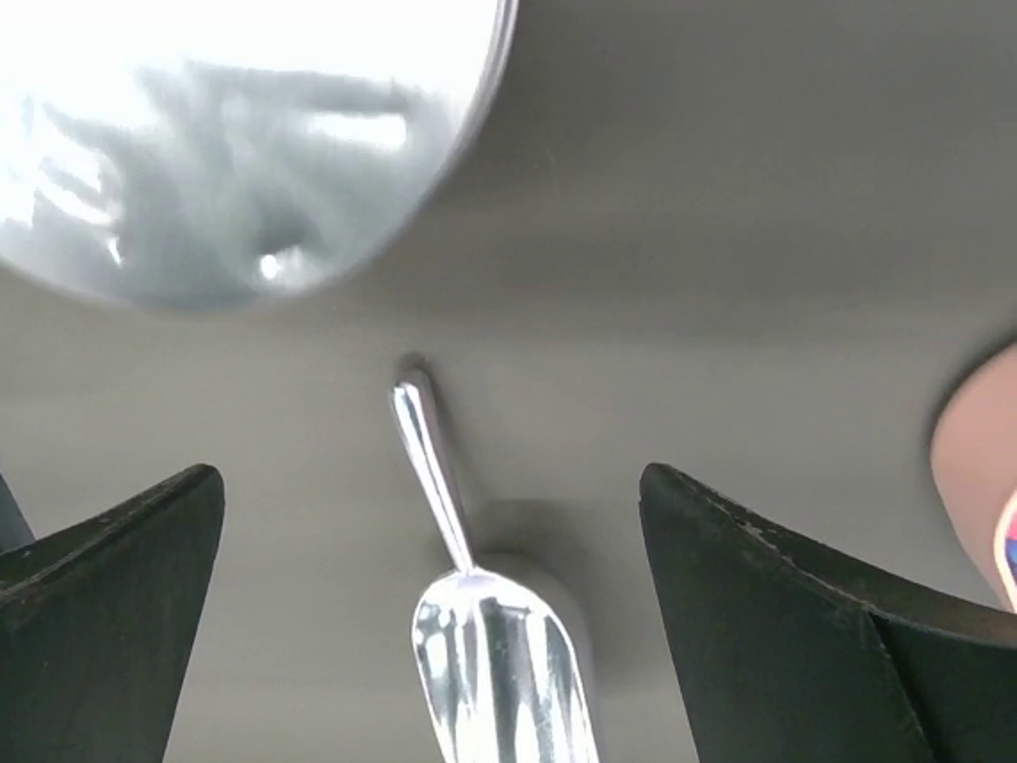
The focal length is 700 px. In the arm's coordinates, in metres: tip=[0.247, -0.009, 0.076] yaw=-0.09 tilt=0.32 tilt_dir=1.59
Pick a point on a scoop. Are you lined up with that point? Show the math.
Scoop: pixel (496, 660)
Where the gripper would land: (440, 339)
Gap right in the picture ≈ 0.021 m
Gap up in the picture ≈ -0.107 m
Picture right, in the arm's axes = (cos(yaw), sin(yaw)) = (cos(-0.09), sin(-0.09)) = (0.996, -0.090)
Picture up, in the arm's axes = (-sin(yaw), cos(yaw)) = (0.090, 0.996)
Move = gap right × picture right + gap up × picture up = 0.021 × (0.996, -0.090) + (-0.107) × (0.090, 0.996) = (0.011, -0.108) m
Target = tip + move = (0.247, -0.009) + (0.011, -0.108) = (0.258, -0.117) m
Distance to move = √(0.011² + (-0.108)²) = 0.109 m
Lined up (within 0.02 m)? 0.109 ≥ 0.02, so no
